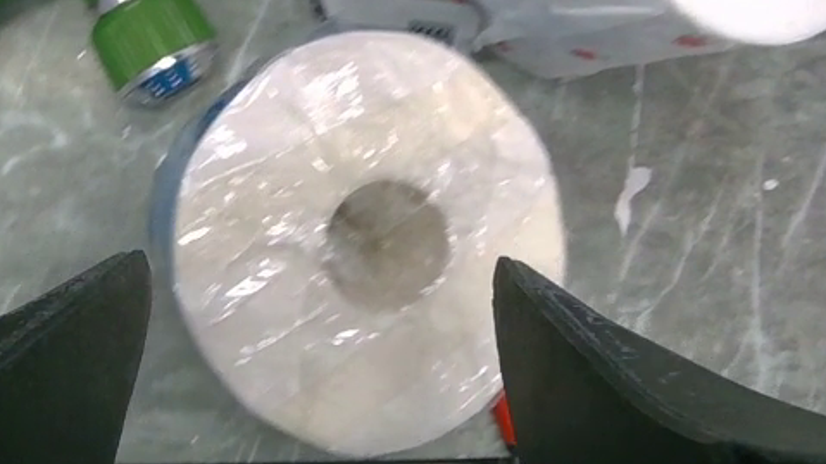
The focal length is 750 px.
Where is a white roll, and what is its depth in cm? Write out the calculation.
Location: (369, 183)
Edge pixels: (265, 418), (463, 58)
Span in the image = sqrt((463 - 265)^2 + (418 - 58)^2) = 411 px
Physical span ≈ 10.7 cm
Depth = focal length * physical span / span in the image = 750 * 10.7 / 411 = 19.5 cm
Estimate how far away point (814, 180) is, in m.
0.377
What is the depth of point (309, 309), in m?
0.188
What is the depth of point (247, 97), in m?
0.183
